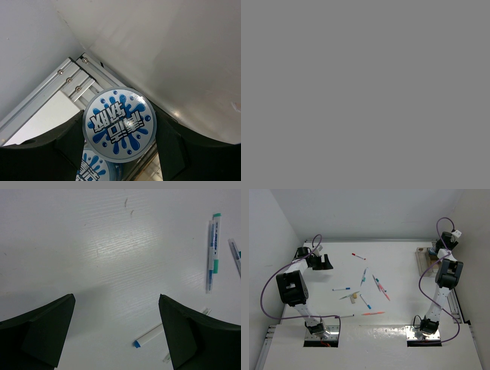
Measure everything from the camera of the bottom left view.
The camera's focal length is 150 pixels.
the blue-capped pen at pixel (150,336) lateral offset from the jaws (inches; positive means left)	-2.4
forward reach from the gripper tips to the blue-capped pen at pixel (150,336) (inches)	0.5
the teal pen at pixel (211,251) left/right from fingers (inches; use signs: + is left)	-7.7
